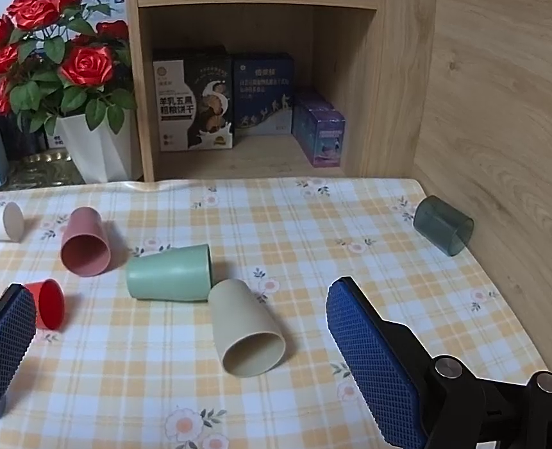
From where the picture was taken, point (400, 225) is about 69.9 centimeters away.
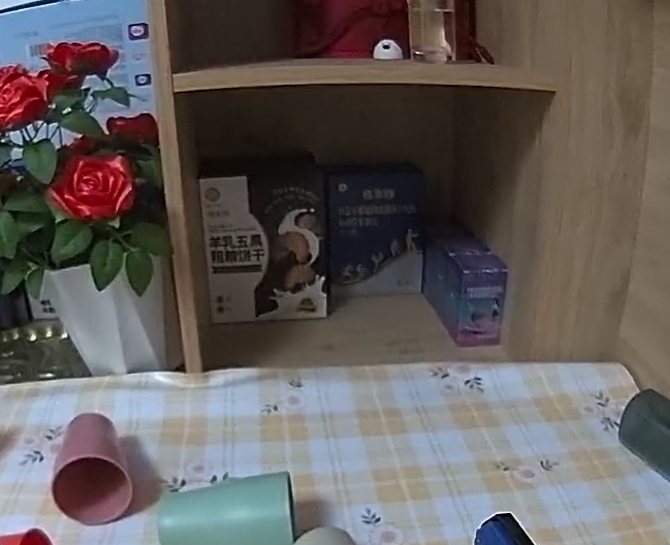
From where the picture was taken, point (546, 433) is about 66.0 centimeters away.
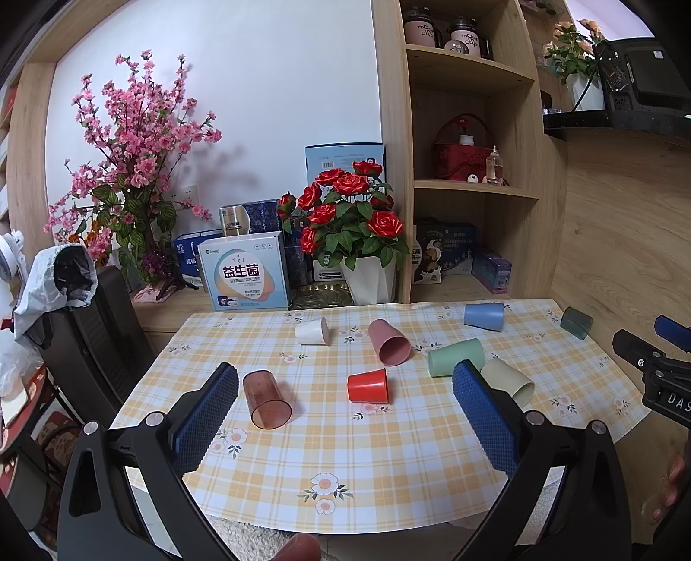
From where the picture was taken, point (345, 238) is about 59.5 centimeters away.
